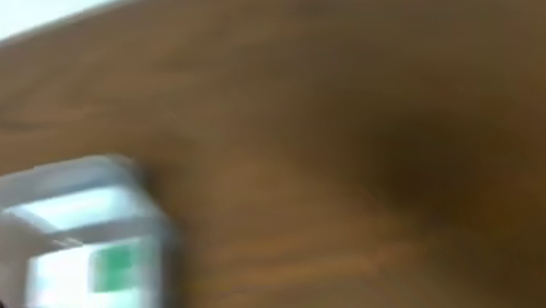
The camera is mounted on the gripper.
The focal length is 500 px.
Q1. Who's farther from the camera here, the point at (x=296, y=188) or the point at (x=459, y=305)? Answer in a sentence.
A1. The point at (x=296, y=188) is farther.

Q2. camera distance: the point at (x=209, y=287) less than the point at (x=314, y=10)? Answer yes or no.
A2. yes

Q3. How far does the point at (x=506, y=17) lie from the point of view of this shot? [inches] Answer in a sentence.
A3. I'd say 16.7 inches.

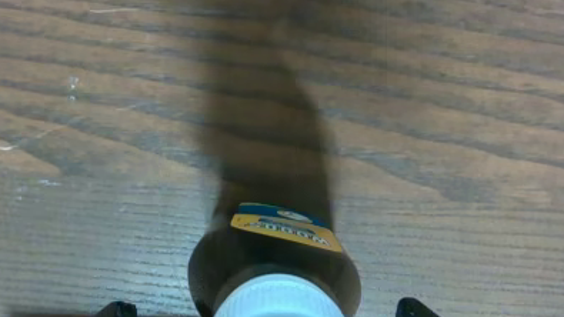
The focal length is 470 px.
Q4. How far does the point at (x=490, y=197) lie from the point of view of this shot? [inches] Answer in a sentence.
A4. I'd say 7.8 inches.

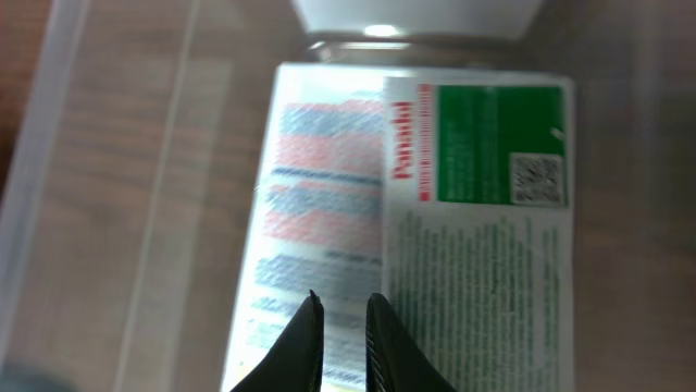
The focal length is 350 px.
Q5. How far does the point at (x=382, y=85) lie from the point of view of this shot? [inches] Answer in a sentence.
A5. I'd say 4.9 inches.

